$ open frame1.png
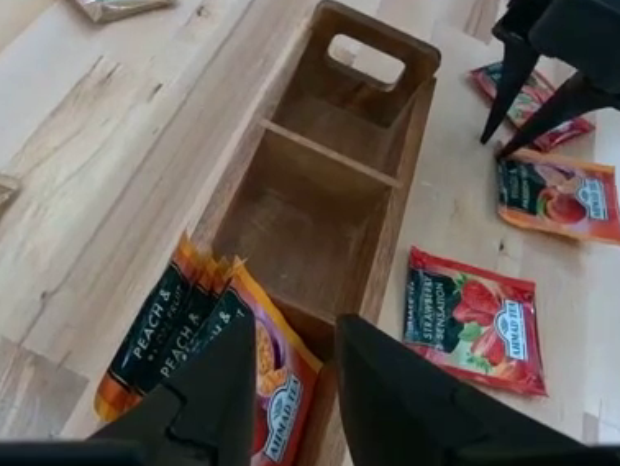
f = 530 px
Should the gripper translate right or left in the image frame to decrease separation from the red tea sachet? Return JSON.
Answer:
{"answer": "right"}
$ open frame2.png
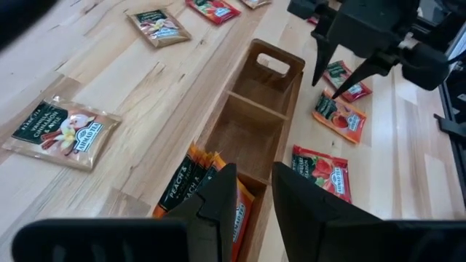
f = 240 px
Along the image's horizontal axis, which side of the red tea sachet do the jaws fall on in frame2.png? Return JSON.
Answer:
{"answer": "left"}
